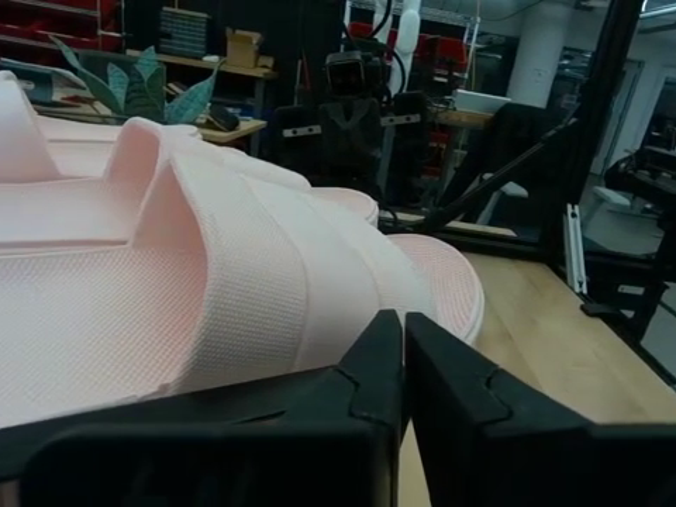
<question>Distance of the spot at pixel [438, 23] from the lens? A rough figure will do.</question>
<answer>414 centimetres</answer>
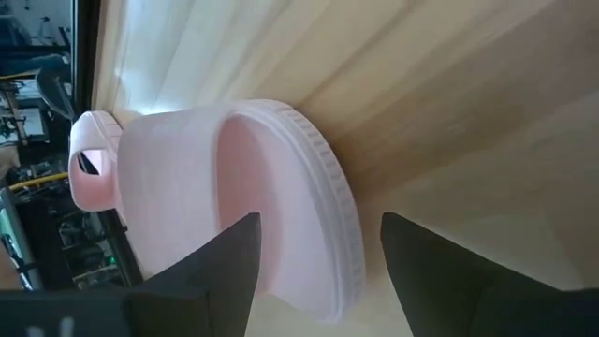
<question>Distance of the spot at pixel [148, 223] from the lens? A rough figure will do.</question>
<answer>16 centimetres</answer>
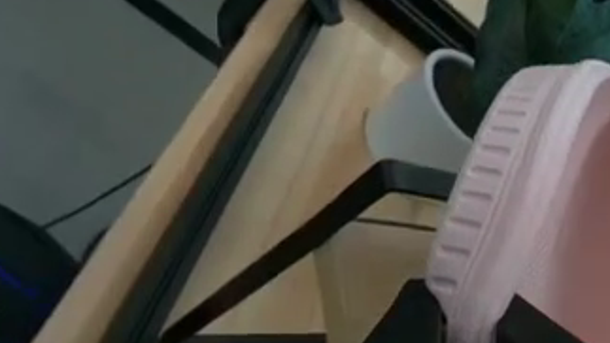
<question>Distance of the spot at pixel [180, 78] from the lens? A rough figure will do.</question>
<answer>155 centimetres</answer>
